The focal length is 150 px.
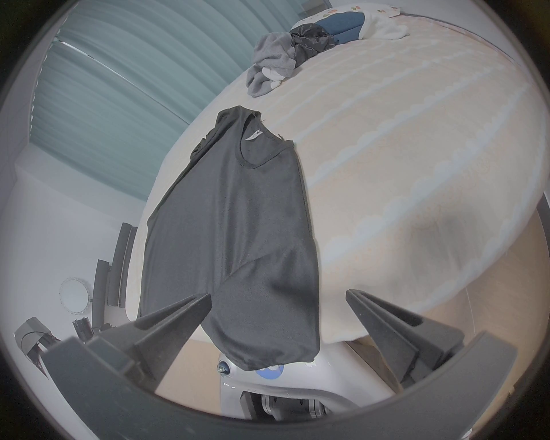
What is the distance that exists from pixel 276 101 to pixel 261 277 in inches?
13.34

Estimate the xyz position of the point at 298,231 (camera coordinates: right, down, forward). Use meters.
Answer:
(0.022, 0.010, 0.138)

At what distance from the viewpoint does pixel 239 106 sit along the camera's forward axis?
0.325 metres

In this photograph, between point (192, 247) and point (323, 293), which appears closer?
point (323, 293)

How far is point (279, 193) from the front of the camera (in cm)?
16.9

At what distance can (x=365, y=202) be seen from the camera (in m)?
0.114

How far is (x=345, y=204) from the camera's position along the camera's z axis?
12.5 cm

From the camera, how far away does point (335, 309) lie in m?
0.102

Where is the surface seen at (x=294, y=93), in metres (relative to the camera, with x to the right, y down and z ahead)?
(0.041, -0.258, 0.243)

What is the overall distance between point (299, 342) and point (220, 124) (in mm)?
473

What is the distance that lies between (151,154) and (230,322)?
2.246 m

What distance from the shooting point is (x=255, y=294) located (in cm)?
13.5

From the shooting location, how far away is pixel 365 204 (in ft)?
0.374

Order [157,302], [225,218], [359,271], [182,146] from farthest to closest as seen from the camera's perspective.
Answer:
[182,146], [157,302], [225,218], [359,271]

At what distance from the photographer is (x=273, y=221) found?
15.9 cm

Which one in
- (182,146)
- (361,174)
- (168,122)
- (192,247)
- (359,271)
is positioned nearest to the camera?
(359,271)

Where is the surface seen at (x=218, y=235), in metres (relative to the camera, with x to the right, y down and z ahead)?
(-0.080, 0.022, 0.206)

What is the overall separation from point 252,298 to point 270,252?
0.048 metres

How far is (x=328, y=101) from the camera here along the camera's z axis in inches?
7.19

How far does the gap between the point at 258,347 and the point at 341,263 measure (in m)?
0.112

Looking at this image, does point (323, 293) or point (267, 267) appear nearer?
point (323, 293)

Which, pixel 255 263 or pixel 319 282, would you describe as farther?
pixel 255 263

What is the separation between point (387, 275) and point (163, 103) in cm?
197.9
